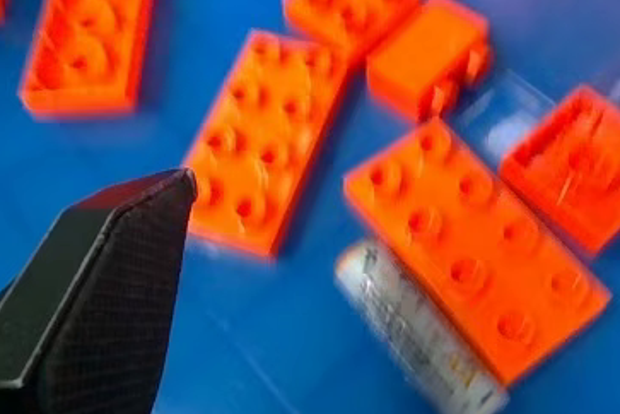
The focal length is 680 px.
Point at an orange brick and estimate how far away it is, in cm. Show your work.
Position in the image: (473, 247)
Endpoints: (391, 146), (561, 347)
Size in the image = √((561 − 391)² + (347 − 146)²) = 263 px
True size ≈ 6.1 cm
Distance from the camera = focal length × true size ÷ size in the image = 680 × 6.1 ÷ 263 = 15.8 cm
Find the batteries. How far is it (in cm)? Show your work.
Position in the image: (417, 332)
Endpoints: (391, 356), (443, 314)
Size in the image = √((443 − 391)² + (356 − 314)²) = 67 px
True size ≈ 1.5 cm
Distance from the camera = focal length × true size ÷ size in the image = 680 × 1.5 ÷ 67 = 15.2 cm
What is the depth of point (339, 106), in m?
0.191
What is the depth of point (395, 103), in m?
0.188
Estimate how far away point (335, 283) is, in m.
0.163
